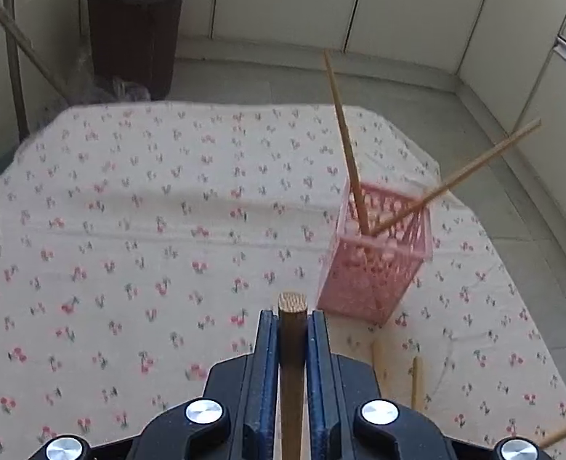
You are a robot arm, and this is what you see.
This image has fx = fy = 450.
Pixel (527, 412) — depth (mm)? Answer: 347 millimetres
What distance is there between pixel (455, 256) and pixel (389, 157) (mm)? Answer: 173 millimetres
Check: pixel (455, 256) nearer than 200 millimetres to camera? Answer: nope
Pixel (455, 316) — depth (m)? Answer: 0.421 metres
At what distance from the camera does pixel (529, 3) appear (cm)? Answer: 95.8 centimetres
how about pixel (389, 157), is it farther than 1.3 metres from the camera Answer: nope
